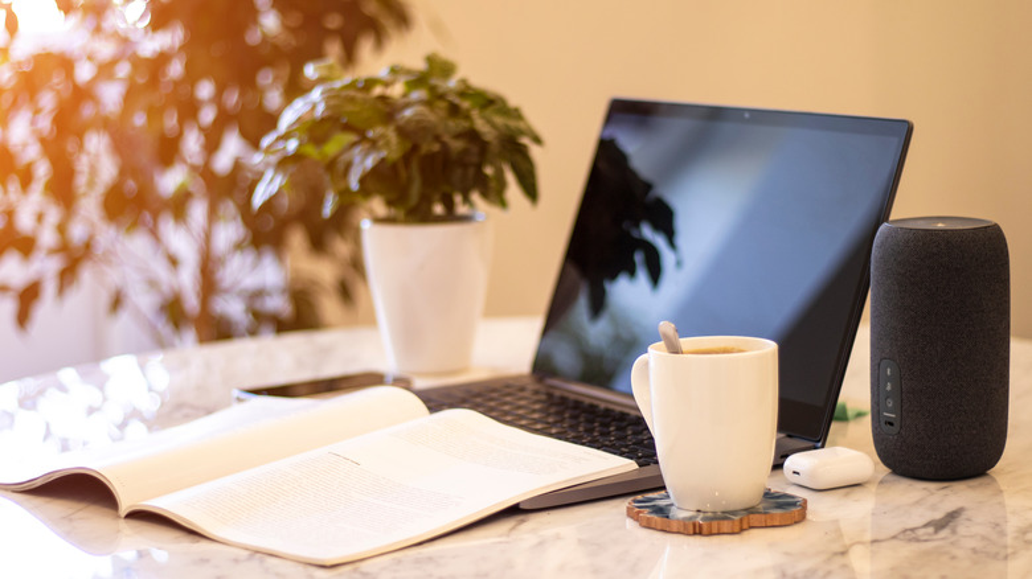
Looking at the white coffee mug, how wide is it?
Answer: Approximately 4.0 in
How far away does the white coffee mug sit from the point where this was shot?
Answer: Approximately 36.3 in
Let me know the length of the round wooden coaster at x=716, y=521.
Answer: Approximately 4.0 in
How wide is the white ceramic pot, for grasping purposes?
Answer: Approximately 4.0 in
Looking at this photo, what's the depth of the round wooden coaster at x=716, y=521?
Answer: Approximately 36.2 in
